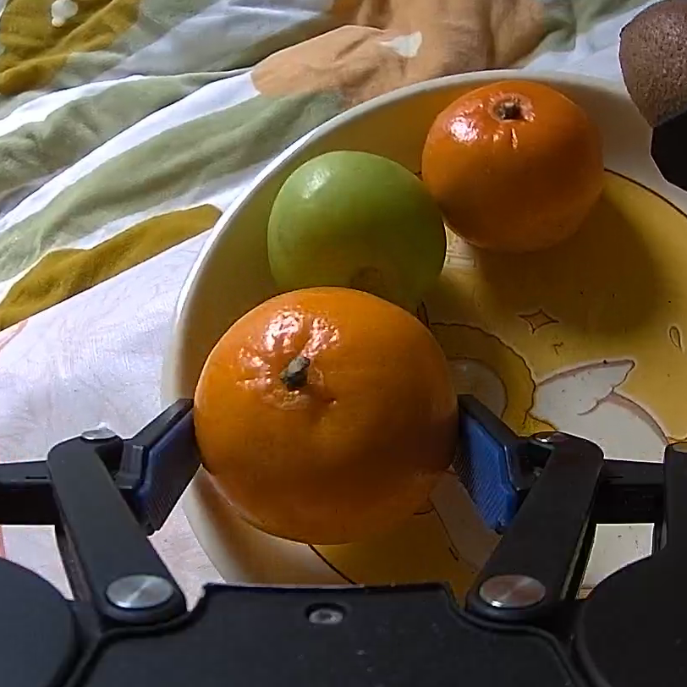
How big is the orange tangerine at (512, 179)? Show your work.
Physical span ≈ 5.5 cm
Endpoints: (500, 81), (522, 253)
Span in pixels = √((522 − 500)² + (253 − 81)²) = 173 px
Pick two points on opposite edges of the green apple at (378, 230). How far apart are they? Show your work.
Physical span ≈ 5.2 cm
Endpoints: (270, 211), (445, 243)
Span in pixels = √((445 − 270)² + (243 − 211)²) = 178 px
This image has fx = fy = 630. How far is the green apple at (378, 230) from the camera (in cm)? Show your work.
Distance = focal length × physical span / span in pixels = 630 × 5.2 / 178 = 18.4 cm
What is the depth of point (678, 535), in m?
0.07
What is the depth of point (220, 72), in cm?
63.5
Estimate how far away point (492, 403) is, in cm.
18.0
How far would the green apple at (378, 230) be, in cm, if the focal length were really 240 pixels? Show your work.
Distance = focal length × physical span / span in pixels = 240 × 5.2 / 178 = 7.0 cm
